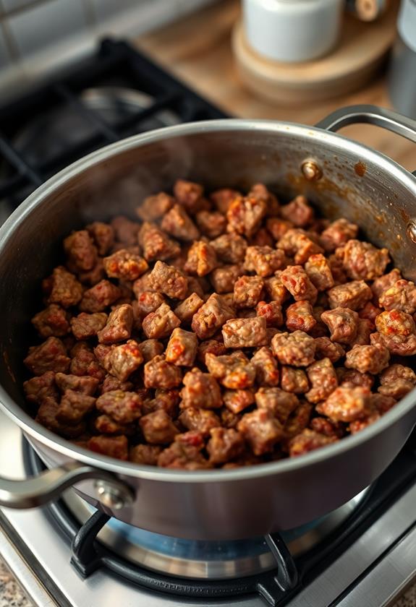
i need the depth for the wooden cutting board
Roughly is fine.
Looks like 0.98 metres.
